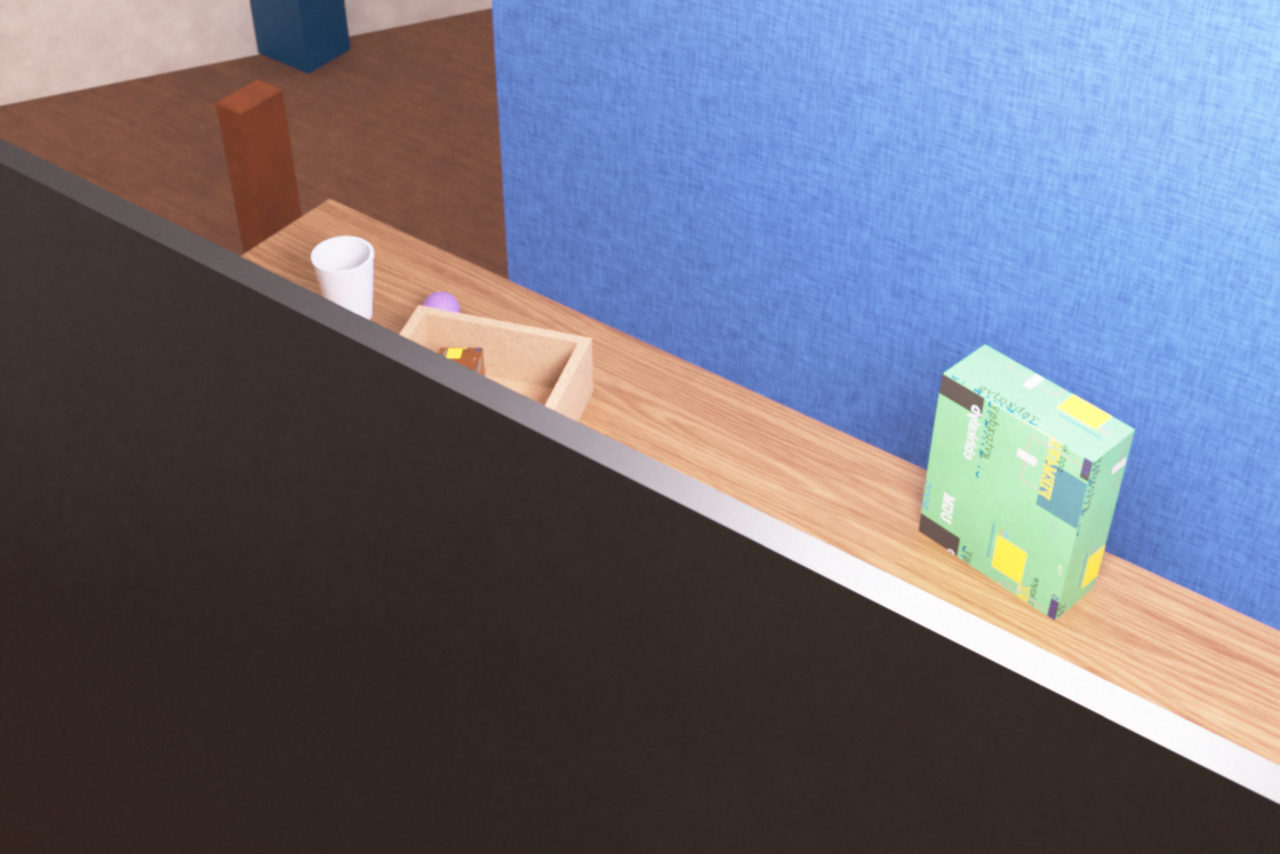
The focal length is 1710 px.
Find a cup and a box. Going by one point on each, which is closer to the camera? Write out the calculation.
Cup: at (346, 273), depth ≈ 191.1 cm
Box: at (1022, 480), depth ≈ 157.5 cm
Comparison: 157.5 < 191.1
Answer: box
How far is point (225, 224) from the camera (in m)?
3.74
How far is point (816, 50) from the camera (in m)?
2.02
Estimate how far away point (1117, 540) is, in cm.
215.5
